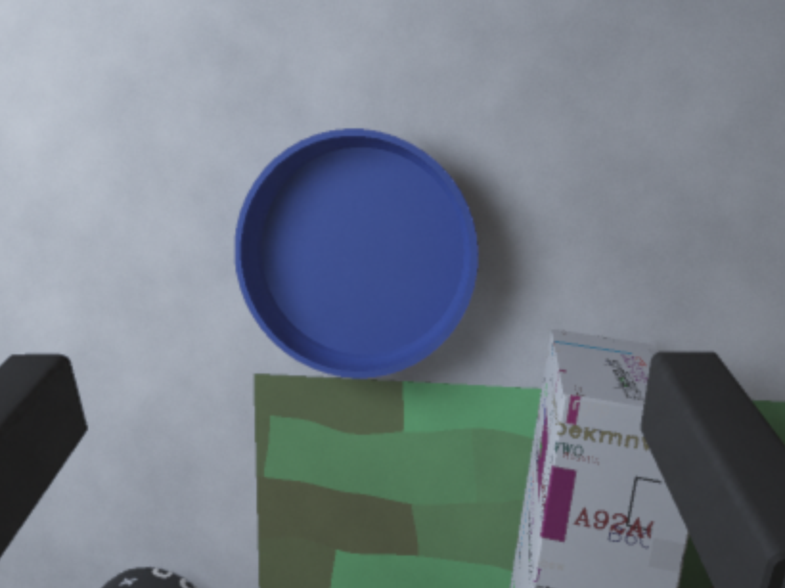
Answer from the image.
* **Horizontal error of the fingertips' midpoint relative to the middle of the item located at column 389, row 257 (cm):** 4.6
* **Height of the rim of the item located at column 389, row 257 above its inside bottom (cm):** 1.5
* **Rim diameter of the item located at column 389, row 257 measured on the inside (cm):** 10.1
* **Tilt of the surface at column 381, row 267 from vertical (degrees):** 90
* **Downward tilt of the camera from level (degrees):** 76
